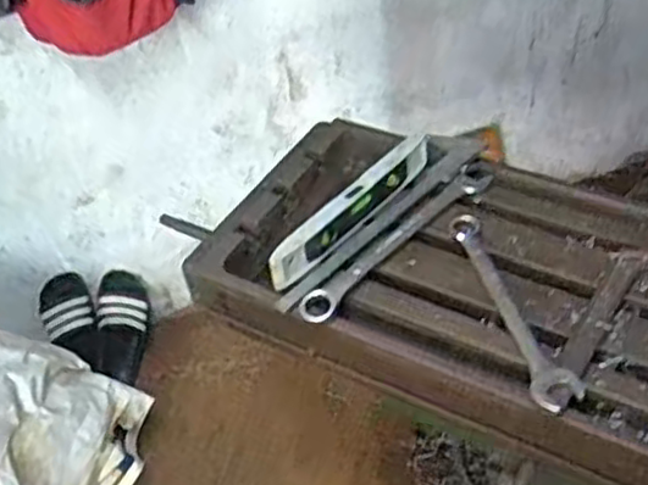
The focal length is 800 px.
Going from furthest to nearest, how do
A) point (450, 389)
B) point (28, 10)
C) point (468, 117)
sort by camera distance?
point (468, 117) → point (28, 10) → point (450, 389)

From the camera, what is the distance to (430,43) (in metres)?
1.772

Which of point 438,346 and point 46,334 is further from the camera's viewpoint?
point 46,334

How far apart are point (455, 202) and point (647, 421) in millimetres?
275

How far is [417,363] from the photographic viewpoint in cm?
66.4

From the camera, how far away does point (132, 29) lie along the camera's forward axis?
1.304 metres

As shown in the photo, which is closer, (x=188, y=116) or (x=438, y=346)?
(x=438, y=346)

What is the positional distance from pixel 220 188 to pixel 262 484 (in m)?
0.637

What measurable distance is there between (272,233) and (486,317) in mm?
215

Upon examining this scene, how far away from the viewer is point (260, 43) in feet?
5.231

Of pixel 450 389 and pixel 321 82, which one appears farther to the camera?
pixel 321 82

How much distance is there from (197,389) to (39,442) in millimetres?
371

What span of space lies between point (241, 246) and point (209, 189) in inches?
40.35

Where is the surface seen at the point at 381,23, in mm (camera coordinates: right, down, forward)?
(120, -459, 1685)

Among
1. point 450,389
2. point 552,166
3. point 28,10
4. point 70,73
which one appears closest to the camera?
point 450,389

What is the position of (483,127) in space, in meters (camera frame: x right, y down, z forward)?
(0.393, -0.284, 1.971)

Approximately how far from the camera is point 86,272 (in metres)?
1.793

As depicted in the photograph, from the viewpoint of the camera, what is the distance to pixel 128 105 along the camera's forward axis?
1.590 meters

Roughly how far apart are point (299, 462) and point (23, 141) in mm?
822

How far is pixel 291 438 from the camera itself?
159.5cm

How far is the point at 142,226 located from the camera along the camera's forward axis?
5.866 ft

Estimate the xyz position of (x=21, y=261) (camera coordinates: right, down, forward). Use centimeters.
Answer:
(-64.0, 4.0, 172.0)

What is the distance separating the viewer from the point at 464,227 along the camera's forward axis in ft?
2.482
